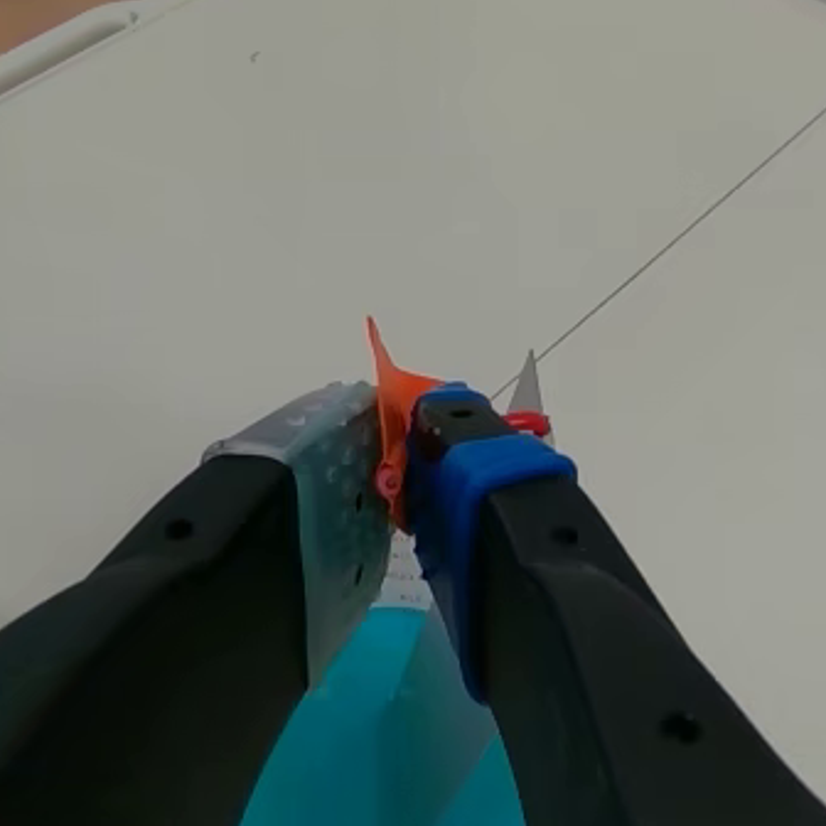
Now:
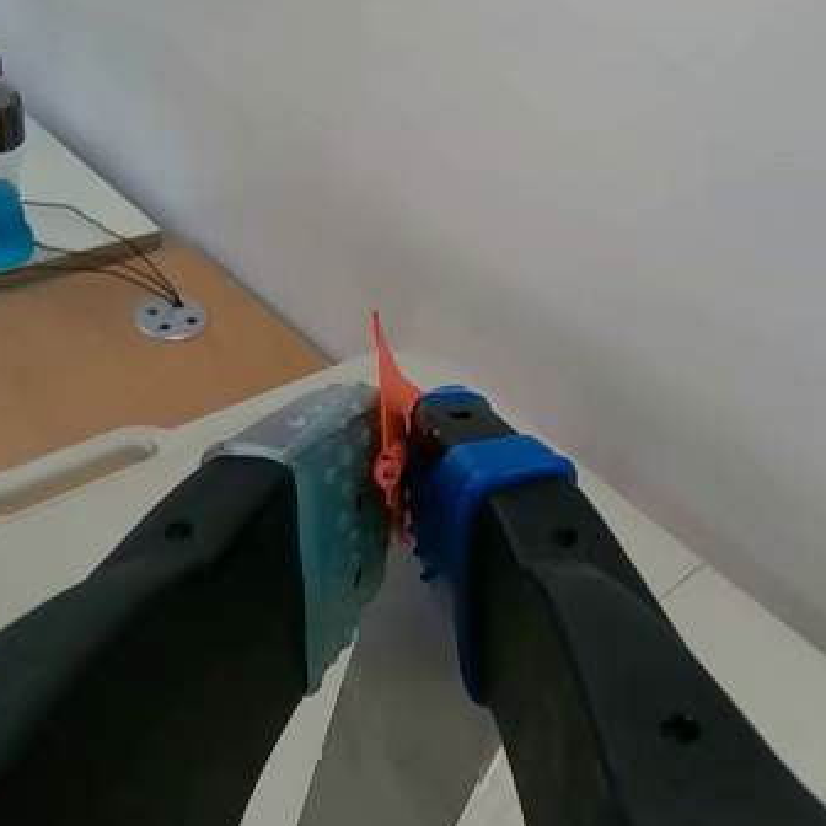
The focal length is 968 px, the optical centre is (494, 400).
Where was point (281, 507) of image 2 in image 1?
on the gripper
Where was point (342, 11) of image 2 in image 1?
out of view
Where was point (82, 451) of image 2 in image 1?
[50, 39]
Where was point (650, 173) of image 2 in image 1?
out of view
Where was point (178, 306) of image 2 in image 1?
out of view
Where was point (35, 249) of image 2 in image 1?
out of view
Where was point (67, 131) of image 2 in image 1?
out of view
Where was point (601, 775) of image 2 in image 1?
on the gripper
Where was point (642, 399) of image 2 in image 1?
out of view
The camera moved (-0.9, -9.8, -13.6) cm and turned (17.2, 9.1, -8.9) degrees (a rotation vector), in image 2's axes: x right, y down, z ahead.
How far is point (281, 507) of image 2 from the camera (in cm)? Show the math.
In image 1: it moves with the camera, so can't triangulate
Depth by eye ≈ 10.0 cm
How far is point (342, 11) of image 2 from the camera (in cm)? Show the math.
In image 1: out of view, so can't triangulate
Depth by eye ≈ 83.3 cm
